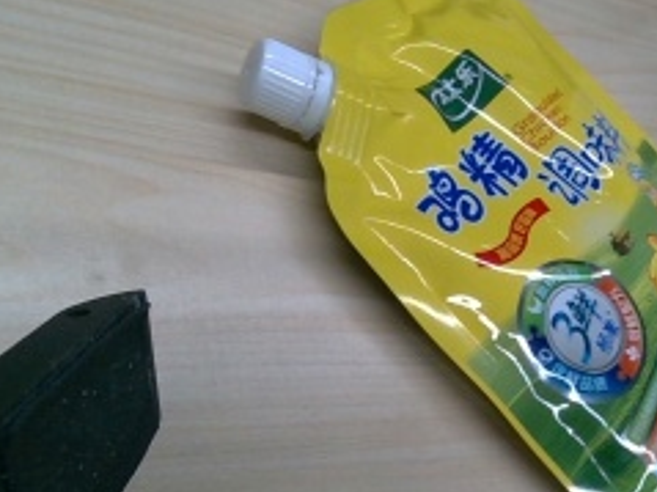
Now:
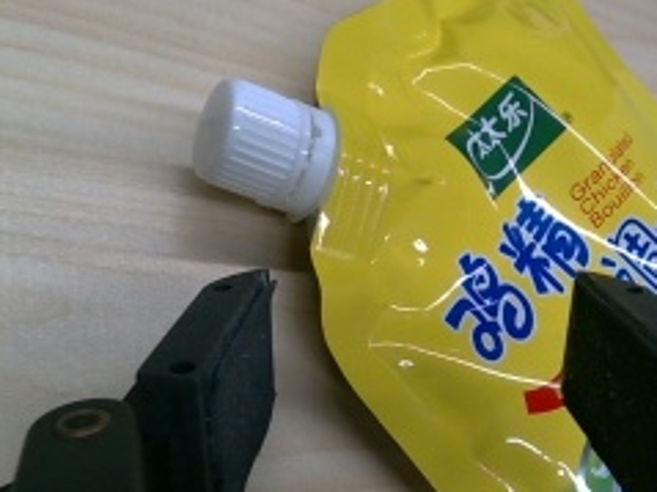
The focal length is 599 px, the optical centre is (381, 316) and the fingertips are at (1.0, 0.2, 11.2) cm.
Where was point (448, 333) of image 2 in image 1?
[418, 215]
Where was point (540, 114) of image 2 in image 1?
[486, 75]
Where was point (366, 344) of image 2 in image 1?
[361, 218]
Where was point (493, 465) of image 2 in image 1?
[454, 297]
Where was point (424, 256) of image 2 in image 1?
[400, 164]
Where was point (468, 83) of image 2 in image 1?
[433, 56]
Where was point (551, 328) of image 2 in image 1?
[495, 217]
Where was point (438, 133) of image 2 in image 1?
[410, 87]
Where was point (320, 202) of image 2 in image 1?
[323, 120]
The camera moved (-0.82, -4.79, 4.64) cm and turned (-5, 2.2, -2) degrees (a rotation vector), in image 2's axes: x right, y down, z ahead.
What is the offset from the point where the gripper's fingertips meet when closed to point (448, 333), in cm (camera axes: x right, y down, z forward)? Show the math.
Same point in image 1: (418, 215)
Lens distortion: small
Without the rotation = (418, 215) rotated by (5, -2.2, 2) degrees = (400, 162)
Parallax in y = 162 - 333 = -171 px
Pixels from centre = 162 - 316 = -154 px
Depth = (focal length * move down - pixels from centre * move ahead) / parallax = (599 * (-4.79) - (-154) * 4.64) / (-171) = (-2869.21 - (-714.56)) / (-171) = -2154.65 / (-171) = 12.6 cm
Right of the camera = (x - centre x) * depth / focal length = (448 - 381) * 12.6 / 599 = 1.4 cm
Down from the camera = (y - centre y) * depth / focal length = (333 - 316) * 12.6 / 599 = 0.4 cm
From the fingertips = (right, down, depth) - fingertips = (1.4, 0.4, 12.6) - (1.0, 0.2, 11.2) = (0.4, 0.2, 1.4) cm
Would the fingertips close on that exact spot? maybe
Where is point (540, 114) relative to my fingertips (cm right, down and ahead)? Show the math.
Same point in image 1: (486, 75)
Lens distortion: small
Without the rotation = (486, 75) rotated by (5, -2.2, 2) degrees = (476, 17)
Parallax in y = 17 - 114 = -97 px
Pixels from centre = 17 - 316 = -299 px
Depth = (focal length * move down - pixels from centre * move ahead) / parallax = (599 * (-4.79) - (-299) * 4.64) / (-97) = (-2869.21 - (-1387.36)) / (-97) = -1481.85 / (-97) = 15.3 cm
Right of the camera = (x - centre x) * depth / focal length = (540 - 381) * 15.3 / 599 = 4.1 cm
Down from the camera = (y - centre y) * depth / focal length = (114 - 316) * 15.3 / 599 = -5.2 cm
From the fingertips = (right, down, depth) - fingertips = (4.1, -5.2, 15.3) - (1.0, 0.2, 11.2) = (3.1, -5.4, 4.1) cm
Would the fingertips close on that exact spot? no
